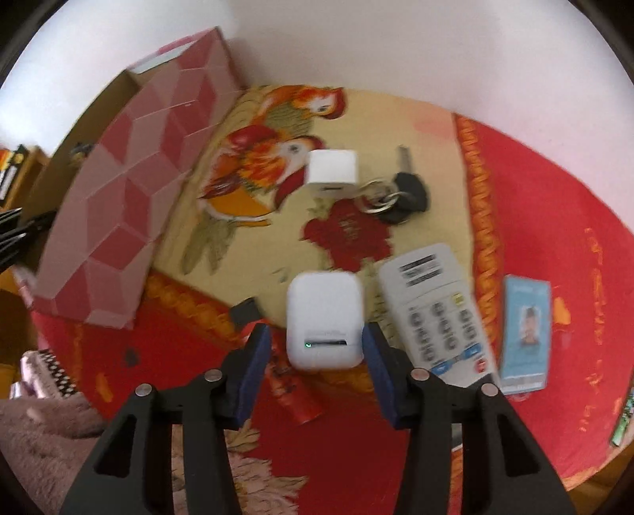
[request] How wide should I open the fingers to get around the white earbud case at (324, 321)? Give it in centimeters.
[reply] About 4.0cm.
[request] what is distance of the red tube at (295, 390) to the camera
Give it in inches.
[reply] About 5.1in.
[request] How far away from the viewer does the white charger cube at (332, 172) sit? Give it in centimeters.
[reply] About 15.8cm.
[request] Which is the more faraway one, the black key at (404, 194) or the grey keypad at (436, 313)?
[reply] The black key.
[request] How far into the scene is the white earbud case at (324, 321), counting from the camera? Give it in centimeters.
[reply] About 12.1cm.
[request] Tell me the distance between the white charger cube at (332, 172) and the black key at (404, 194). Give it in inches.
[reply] About 2.1in.
